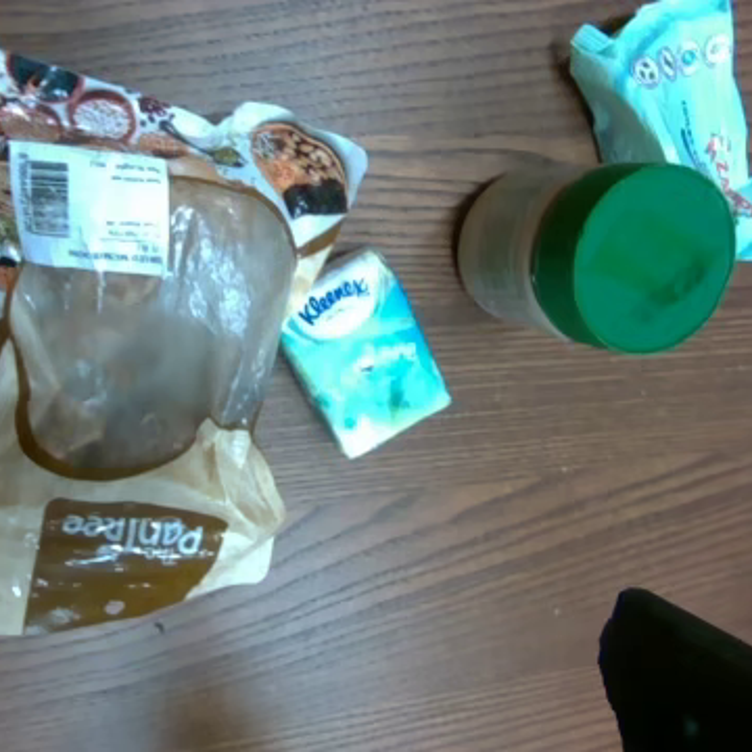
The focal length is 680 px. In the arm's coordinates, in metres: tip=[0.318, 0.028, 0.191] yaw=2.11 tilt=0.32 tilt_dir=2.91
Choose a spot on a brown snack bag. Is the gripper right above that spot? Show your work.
Brown snack bag: at (145, 218)
Going straight down, the gripper lands at: (176, 371)
Offset right in the picture ≈ -0.010 m
Offset up in the picture ≈ 0.054 m
Picture right, in the arm's axes = (cos(yaw), sin(yaw)) = (cos(2.11), sin(2.11)) = (-0.513, 0.858)
Picture up, in the arm's axes = (-sin(yaw), cos(yaw)) = (-0.858, -0.513)
Move = offset right · picture right + offset up · picture up = -0.010 · (-0.513, 0.858) + 0.054 · (-0.858, -0.513) = (-0.041, -0.036) m
Target = tip + move = (0.318, 0.028) + (-0.041, -0.036) = (0.277, -0.008) m
Length of the move = √((-0.041)² + (-0.036)²) = 0.055 m
Lined up (within 0.02 m)? 0.055 ≥ 0.02, so no
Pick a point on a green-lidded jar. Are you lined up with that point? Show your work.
Green-lidded jar: at (596, 247)
Going straight down, the gripper lands at: (176, 371)
Offset right in the picture ≈ 0.138 m
Offset up in the picture ≈ 0.046 m
Picture right, in the arm's axes = (cos(yaw), sin(yaw)) = (cos(2.11), sin(2.11)) = (-0.513, 0.858)
Picture up, in the arm's axes = (-sin(yaw), cos(yaw)) = (-0.858, -0.513)
Move = offset right · picture right + offset up · picture up = 0.138 · (-0.513, 0.858) + 0.046 · (-0.858, -0.513) = (-0.110, 0.095) m
Target = tip + move = (0.318, 0.028) + (-0.110, 0.095) = (0.208, 0.123) m
Length of the move = √((-0.110)² + 0.095²) = 0.145 m
Lined up (within 0.02 m)? 0.145 ≥ 0.02, so no
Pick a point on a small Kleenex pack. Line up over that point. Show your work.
Small Kleenex pack: at (354, 345)
Going straight down, the gripper lands at: (176, 371)
Offset right in the picture ≈ 0.073 m
Offset up in the picture ≈ 0.004 m
Picture right, in the arm's axes = (cos(yaw), sin(yaw)) = (cos(2.11), sin(2.11)) = (-0.513, 0.858)
Picture up, in the arm's axes = (-sin(yaw), cos(yaw)) = (-0.858, -0.513)
Move = offset right · picture right + offset up · picture up = 0.073 · (-0.513, 0.858) + 0.004 · (-0.858, -0.513) = (-0.041, 0.061) m
Target = tip + move = (0.318, 0.028) + (-0.041, 0.061) = (0.277, 0.089) m
Length of the move = √((-0.041)² + 0.061²) = 0.073 m
Lined up already (within 0.02 m)? 0.073 ≥ 0.02, so no
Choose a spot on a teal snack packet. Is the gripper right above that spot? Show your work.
Teal snack packet: at (652, 74)
Going straight down, the gripper lands at: (176, 371)
Offset right in the picture ≈ 0.199 m
Offset up in the picture ≈ 0.114 m
Picture right, in the arm's axes = (cos(yaw), sin(yaw)) = (cos(2.11), sin(2.11)) = (-0.513, 0.858)
Picture up, in the arm's axes = (-sin(yaw), cos(yaw)) = (-0.858, -0.513)
Move = offset right · picture right + offset up · picture up = 0.199 · (-0.513, 0.858) + 0.114 · (-0.858, -0.513) = (-0.200, 0.112) m
Target = tip + move = (0.318, 0.028) + (-0.200, 0.112) = (0.118, 0.140) m
Length of the move = √((-0.200)² + 0.112²) = 0.229 m
Lined up (within 0.02 m)? 0.229 ≥ 0.02, so no
